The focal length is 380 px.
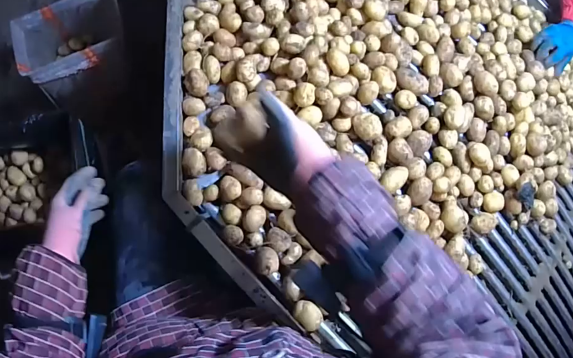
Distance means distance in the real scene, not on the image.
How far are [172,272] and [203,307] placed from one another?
6.8 centimetres

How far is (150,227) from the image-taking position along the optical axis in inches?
21.13

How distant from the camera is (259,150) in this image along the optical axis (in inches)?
17.57

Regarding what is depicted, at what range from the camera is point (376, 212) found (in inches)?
14.23

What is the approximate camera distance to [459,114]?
0.637 meters

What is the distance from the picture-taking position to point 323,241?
14.66 inches

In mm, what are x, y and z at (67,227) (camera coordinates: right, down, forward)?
(-261, 68, 408)

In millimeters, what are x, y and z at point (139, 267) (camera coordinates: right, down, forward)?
(-208, 135, 522)

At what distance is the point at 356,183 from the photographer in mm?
369

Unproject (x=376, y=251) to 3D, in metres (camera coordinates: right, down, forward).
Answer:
(0.087, 0.070, 0.352)

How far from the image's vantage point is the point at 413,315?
12.86 inches

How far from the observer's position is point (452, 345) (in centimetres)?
29.2

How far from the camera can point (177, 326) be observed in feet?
1.455
